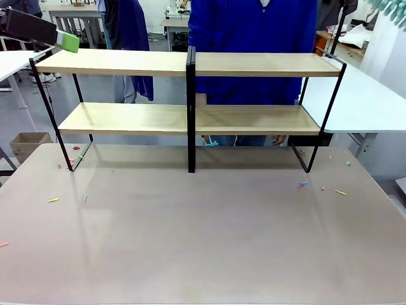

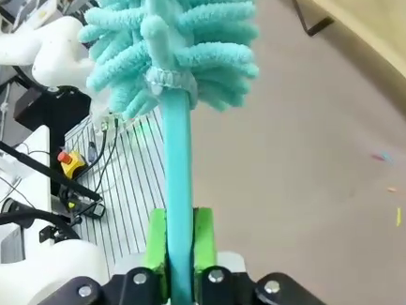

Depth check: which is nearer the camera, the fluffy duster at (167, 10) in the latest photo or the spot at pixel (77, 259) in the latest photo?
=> fluffy duster at (167, 10) in the latest photo
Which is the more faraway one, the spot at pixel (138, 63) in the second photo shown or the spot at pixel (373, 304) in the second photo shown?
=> spot at pixel (373, 304) in the second photo shown
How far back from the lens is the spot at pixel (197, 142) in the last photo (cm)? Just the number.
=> 79.0
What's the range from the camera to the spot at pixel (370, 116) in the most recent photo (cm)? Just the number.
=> 59.7
